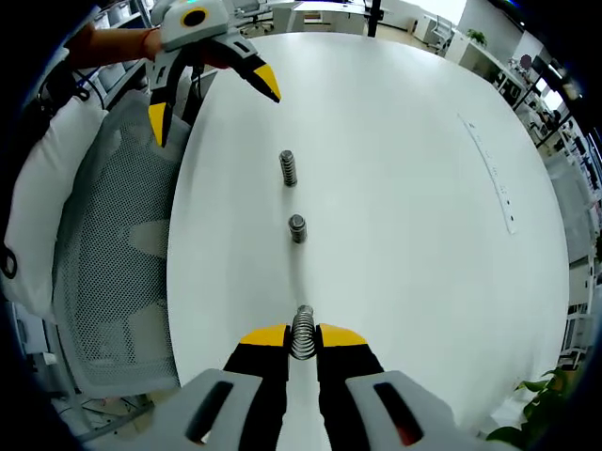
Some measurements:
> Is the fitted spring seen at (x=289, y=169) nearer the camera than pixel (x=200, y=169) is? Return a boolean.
true
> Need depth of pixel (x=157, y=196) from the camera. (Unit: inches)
9.6 in
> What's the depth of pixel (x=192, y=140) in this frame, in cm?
27.2 cm
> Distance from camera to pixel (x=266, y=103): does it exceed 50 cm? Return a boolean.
false
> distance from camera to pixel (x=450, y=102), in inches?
12.1 in
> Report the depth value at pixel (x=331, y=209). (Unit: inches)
9.2 in
